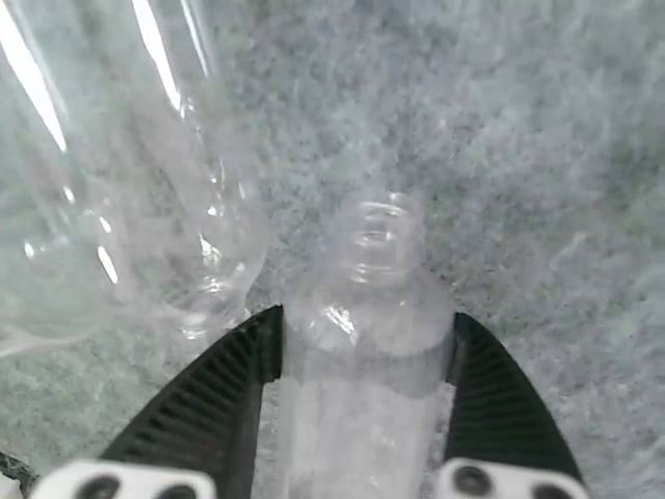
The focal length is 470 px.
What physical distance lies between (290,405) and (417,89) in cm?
9.2

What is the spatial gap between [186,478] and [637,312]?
0.119m

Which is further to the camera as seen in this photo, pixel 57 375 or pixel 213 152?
pixel 57 375

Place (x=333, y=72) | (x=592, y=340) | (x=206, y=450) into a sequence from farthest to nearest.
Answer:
1. (x=592, y=340)
2. (x=333, y=72)
3. (x=206, y=450)

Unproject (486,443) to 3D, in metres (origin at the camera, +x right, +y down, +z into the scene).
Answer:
(0.027, 0.036, 0.087)

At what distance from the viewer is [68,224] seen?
0.130m

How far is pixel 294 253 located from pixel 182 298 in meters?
0.038

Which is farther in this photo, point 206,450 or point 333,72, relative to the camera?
point 333,72

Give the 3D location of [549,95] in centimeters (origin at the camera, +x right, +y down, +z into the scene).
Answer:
(4.6, -3.4, 10.4)

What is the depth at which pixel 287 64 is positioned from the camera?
106mm

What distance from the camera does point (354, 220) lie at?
0.398ft

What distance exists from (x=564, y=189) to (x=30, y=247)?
145 mm

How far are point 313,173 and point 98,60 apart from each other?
56mm

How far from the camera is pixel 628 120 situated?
0.105 meters

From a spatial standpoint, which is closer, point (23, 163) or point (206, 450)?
point (206, 450)

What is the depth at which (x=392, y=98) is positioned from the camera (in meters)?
0.107

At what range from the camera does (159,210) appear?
12.6cm

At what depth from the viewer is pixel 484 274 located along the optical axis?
0.126m

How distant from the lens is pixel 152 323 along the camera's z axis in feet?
0.472

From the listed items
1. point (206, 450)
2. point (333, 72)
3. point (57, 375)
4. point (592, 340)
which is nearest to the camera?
point (206, 450)

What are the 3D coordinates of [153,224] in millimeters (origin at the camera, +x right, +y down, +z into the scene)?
(-51, -7, 128)

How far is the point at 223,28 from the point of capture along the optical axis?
4.08 inches

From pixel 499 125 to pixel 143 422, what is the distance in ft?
0.320
